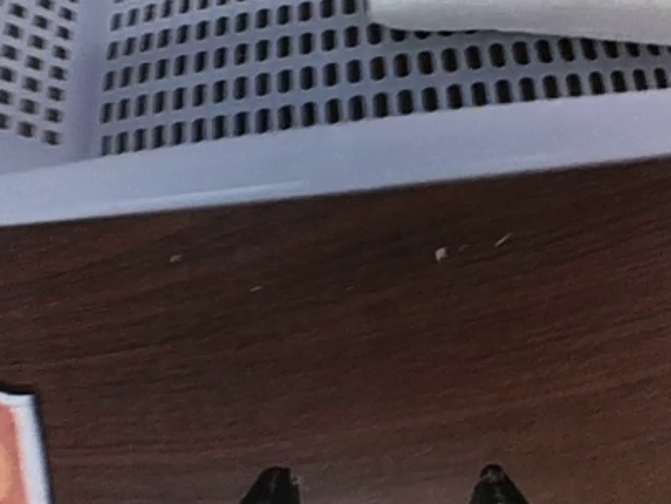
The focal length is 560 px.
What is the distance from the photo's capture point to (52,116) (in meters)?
0.222

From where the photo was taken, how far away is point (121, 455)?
0.221 meters

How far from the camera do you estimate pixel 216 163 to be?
0.373 ft

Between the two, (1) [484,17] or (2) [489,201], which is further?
(2) [489,201]

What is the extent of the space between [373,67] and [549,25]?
0.241 feet

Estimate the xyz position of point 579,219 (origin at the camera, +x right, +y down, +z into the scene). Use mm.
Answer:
(91, -11, 197)

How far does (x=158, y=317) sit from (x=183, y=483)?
0.070 metres

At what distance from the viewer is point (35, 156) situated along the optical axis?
8.33 inches

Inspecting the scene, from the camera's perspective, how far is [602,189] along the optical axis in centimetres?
19.6

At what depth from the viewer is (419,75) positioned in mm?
209

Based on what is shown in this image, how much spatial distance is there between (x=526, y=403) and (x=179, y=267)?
14.5 cm

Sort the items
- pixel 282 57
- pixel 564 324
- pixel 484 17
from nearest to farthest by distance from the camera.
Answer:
pixel 484 17 → pixel 564 324 → pixel 282 57

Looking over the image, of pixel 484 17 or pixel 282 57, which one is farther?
pixel 282 57

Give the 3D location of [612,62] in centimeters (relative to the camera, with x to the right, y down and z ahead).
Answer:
(10.9, -7.3, 19.4)

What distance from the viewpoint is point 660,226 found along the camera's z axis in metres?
0.190

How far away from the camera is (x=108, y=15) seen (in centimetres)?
24.4

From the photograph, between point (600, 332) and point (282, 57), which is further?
point (282, 57)

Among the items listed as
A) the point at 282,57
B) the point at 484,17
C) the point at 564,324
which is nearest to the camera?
the point at 484,17

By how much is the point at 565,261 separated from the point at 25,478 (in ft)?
0.842

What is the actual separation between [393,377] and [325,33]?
0.457 ft

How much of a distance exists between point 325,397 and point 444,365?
0.046 m

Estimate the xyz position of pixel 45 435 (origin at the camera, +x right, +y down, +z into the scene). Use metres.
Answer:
(-0.134, 0.087, 0.229)

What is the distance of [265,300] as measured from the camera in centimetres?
21.6
